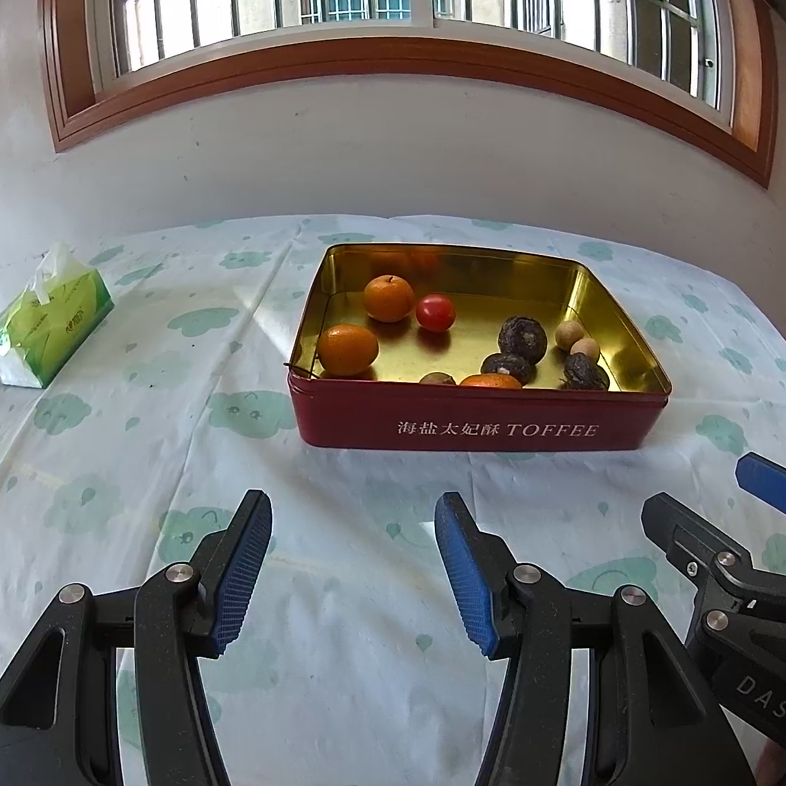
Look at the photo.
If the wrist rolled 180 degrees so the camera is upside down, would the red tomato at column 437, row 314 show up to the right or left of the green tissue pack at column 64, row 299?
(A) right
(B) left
B
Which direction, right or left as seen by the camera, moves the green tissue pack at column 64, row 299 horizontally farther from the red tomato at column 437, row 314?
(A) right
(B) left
B
